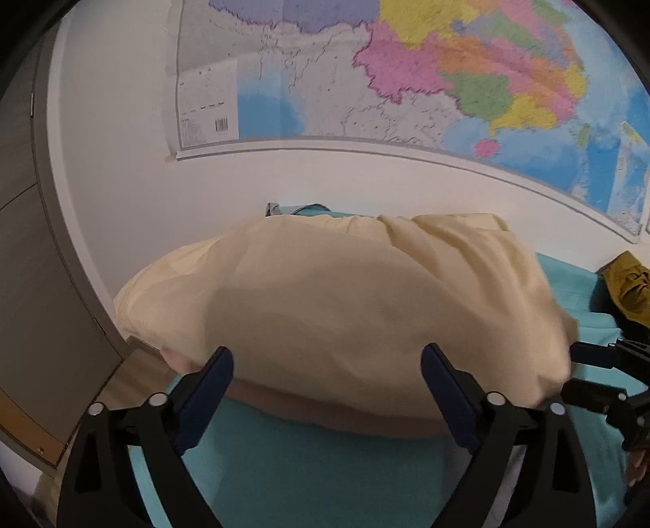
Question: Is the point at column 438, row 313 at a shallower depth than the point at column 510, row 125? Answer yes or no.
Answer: yes

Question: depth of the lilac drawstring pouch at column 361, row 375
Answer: not in frame

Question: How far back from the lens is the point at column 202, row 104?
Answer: 0.301 meters

